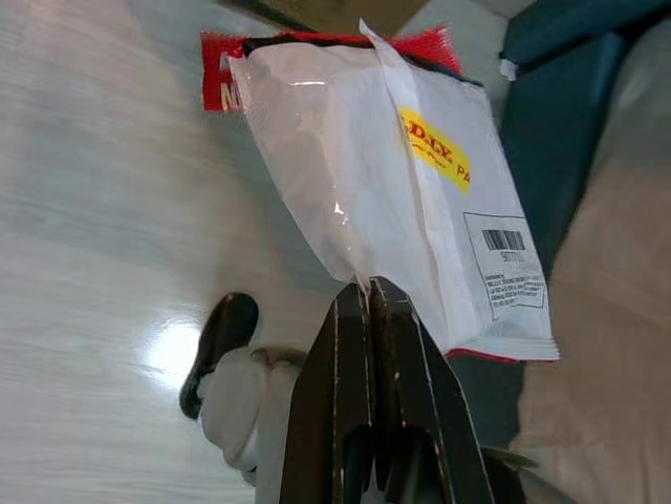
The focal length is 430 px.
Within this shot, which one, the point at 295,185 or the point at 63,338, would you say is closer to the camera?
the point at 295,185

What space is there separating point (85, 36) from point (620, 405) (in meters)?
0.80

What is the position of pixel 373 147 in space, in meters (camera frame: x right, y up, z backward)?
(0.011, 0.032, -0.130)

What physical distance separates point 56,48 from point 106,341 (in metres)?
0.39

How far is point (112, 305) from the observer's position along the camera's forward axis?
57.4 centimetres

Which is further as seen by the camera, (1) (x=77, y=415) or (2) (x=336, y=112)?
(1) (x=77, y=415)

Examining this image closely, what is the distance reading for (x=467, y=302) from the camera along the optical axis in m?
0.14

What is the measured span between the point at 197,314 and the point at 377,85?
53.7cm

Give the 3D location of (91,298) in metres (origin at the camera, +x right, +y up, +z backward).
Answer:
(-0.328, -0.062, -0.565)

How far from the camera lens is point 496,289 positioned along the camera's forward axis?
152 mm

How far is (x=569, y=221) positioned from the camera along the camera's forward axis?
59.8cm

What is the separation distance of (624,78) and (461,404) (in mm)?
707

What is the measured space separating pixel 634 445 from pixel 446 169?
0.47m

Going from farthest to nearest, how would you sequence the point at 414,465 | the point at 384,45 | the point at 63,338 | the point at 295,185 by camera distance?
the point at 63,338, the point at 384,45, the point at 295,185, the point at 414,465

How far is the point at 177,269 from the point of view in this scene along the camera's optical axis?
0.60m

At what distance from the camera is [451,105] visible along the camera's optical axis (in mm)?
171

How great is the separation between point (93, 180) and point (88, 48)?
0.18 meters

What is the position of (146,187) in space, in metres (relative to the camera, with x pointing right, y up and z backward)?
(-0.266, 0.089, -0.590)

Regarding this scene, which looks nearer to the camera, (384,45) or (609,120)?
(384,45)

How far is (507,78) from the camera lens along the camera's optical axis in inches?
32.66

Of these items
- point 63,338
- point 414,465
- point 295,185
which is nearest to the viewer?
point 414,465

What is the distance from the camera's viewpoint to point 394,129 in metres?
0.14

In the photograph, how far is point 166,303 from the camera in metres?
0.60
